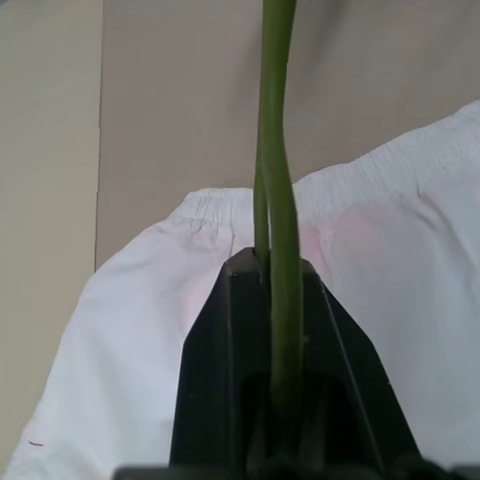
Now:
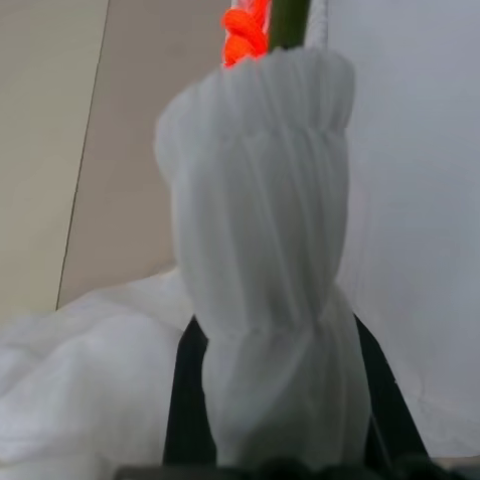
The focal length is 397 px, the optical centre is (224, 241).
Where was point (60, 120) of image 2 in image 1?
[61, 241]
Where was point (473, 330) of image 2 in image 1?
[442, 439]
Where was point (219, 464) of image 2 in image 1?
on the gripper
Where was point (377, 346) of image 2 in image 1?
on the gripper
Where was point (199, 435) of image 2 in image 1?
on the gripper
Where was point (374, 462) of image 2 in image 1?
on the gripper
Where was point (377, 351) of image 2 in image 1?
on the gripper
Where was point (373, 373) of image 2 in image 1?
on the gripper
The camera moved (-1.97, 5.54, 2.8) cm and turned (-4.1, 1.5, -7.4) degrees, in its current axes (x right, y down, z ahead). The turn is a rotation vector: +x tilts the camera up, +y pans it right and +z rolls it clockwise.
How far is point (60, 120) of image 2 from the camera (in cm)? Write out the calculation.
Match in image 1: (61, 241)
Lens distortion: small
Without the rotation = (61, 241) rotated by (4.1, -1.5, 7.4) degrees = (51, 190)
Shift in y = 190 − 120 = 70 px
Pixels from centre = 190 − 241 = -51 px
Depth = (focal length × move down − pixels from centre × move ahead) / shift = (397 × 5.54 − (-51) × 2.8) / 70 = (2199.38 − (-142.8)) / 70 = 2342.18 / 70 = 33.5 cm
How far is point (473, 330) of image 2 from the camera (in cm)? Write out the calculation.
Match in image 1: (442, 439)
Lens distortion: too large to triangulate
Estimated depth ≈ 16.8 cm
